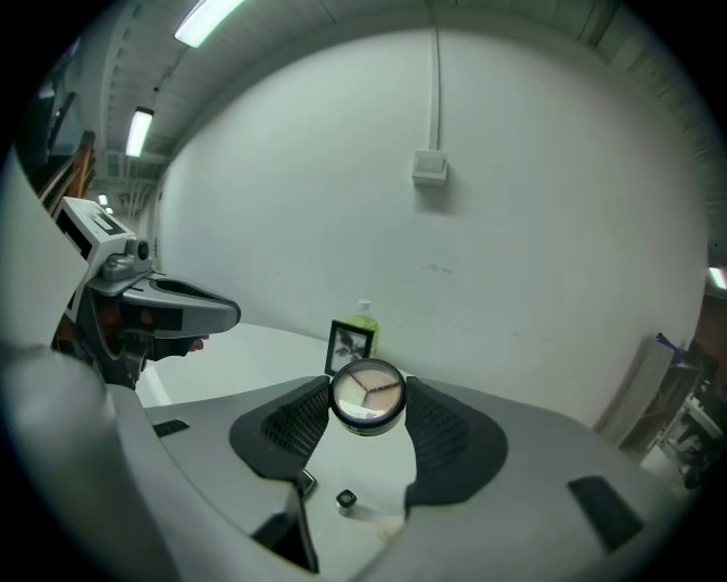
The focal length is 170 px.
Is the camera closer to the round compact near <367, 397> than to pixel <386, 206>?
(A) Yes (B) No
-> (A)
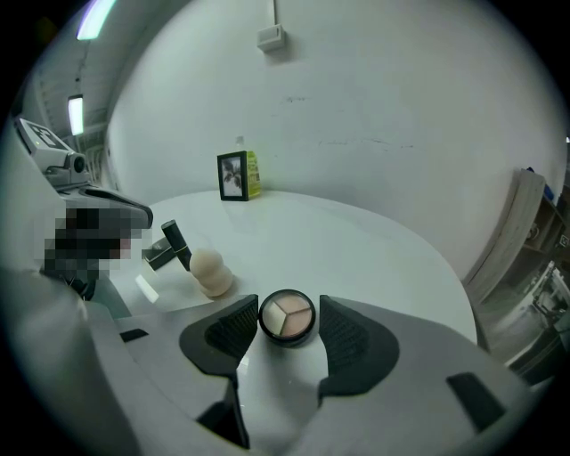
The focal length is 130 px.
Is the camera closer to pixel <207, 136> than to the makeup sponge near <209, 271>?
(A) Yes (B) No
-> (B)
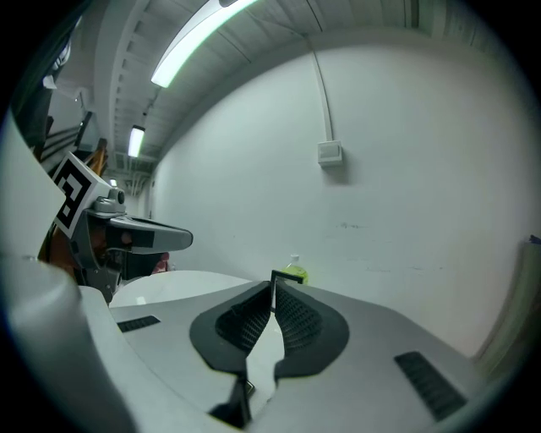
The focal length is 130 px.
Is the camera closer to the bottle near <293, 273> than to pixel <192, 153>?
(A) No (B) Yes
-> (B)
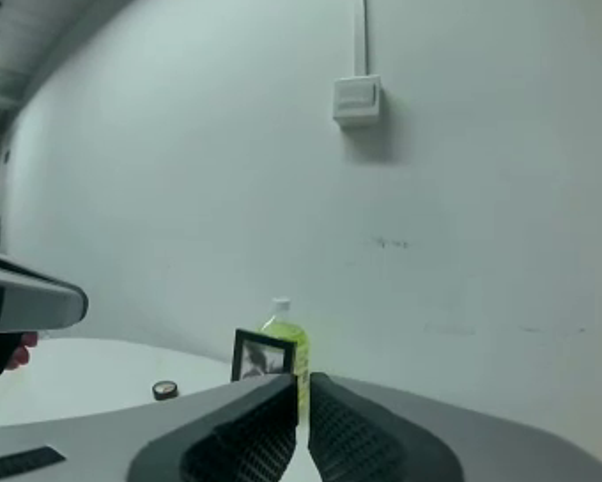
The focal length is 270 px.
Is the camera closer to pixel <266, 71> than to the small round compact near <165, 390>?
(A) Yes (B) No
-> (B)
